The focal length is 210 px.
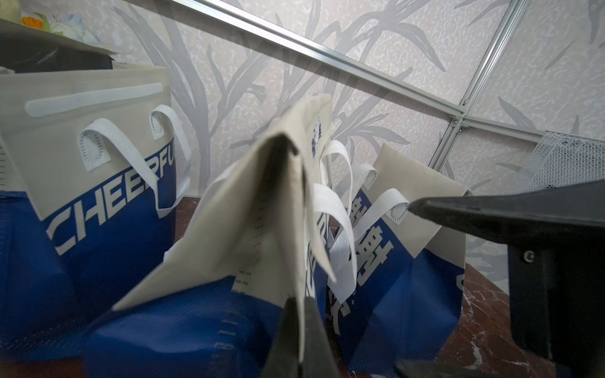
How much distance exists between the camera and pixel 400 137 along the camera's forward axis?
74.6 centimetres

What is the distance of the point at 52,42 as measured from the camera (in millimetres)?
167

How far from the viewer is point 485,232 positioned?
0.115 metres

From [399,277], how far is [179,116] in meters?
0.526

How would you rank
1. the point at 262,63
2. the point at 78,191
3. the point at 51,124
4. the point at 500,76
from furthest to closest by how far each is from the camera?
the point at 500,76 > the point at 262,63 > the point at 78,191 > the point at 51,124

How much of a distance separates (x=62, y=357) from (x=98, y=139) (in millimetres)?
215

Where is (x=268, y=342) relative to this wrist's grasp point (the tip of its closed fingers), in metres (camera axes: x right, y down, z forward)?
(-0.015, 0.016, 0.003)

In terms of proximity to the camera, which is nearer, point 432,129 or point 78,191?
point 78,191

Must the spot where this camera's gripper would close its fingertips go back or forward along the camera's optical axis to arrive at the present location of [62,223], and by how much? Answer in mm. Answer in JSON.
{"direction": "forward", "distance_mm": 62}

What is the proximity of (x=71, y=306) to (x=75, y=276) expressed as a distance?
3.8 centimetres

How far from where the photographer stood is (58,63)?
16.9 centimetres

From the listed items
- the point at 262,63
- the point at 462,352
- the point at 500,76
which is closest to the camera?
the point at 462,352

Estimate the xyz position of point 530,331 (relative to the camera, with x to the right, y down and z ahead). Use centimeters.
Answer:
(11.6, 6.8, 10.6)

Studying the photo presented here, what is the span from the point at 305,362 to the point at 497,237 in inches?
4.89

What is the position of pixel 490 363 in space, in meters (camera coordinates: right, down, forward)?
(0.318, 0.277, 0.355)

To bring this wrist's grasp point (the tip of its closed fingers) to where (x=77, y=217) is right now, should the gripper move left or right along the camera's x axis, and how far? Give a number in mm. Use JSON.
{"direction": "left", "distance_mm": 178}

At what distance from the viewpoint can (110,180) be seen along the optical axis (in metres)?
0.196

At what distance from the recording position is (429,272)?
0.787 ft

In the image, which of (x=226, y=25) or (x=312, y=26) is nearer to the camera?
(x=226, y=25)

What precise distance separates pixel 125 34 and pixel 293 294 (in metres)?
0.552

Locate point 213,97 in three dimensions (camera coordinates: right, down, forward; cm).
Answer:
(-20.5, -19.9, 49.7)

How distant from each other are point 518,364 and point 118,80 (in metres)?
0.699

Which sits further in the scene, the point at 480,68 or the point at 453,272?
the point at 480,68

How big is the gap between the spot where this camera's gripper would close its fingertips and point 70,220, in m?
0.193

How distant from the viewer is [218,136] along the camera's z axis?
53.7cm

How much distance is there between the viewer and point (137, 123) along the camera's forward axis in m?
0.222

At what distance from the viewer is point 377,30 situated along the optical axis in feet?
1.837
